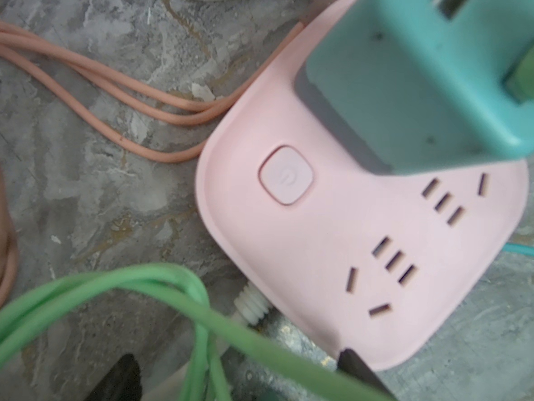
To grasp the teal plug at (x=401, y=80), the jaws have to slide right.
To grasp the square button, the jaws have to slide right.
Measured along the approach axis, the fingertips are short of the square button by 2.7cm.
